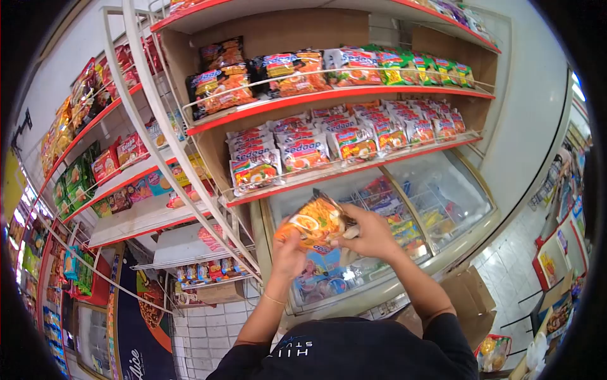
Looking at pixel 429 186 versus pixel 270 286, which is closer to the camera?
pixel 270 286

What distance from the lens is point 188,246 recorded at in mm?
896

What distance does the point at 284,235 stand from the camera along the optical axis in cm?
33.0

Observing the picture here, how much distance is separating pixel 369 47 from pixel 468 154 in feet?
2.647

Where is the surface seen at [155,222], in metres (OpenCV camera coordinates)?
(-0.649, 0.124, 0.674)

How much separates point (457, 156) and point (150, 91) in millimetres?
1311

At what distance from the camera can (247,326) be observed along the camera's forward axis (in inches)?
12.67

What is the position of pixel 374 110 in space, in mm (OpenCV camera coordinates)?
(286, -332, 676)

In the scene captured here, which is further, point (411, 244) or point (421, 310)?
point (411, 244)

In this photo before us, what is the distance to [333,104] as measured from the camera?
0.679 m

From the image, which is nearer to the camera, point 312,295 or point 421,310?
point 421,310

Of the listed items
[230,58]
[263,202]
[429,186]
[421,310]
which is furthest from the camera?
[429,186]

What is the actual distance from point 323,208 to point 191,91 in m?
0.381

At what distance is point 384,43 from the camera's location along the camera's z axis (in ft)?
1.926

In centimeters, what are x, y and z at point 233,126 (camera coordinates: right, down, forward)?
(-24.6, -24.6, 64.4)

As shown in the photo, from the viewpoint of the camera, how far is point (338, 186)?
0.985 meters

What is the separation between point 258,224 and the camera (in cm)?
67.4

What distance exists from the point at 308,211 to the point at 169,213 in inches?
26.81

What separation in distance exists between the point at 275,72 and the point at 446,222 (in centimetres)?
102.1

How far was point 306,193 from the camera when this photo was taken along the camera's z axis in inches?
36.23

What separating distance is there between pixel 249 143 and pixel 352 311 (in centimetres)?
62.0

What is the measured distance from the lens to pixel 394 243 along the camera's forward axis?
0.287 metres

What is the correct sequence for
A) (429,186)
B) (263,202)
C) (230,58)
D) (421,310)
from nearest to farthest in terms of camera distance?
(421,310) → (230,58) → (263,202) → (429,186)
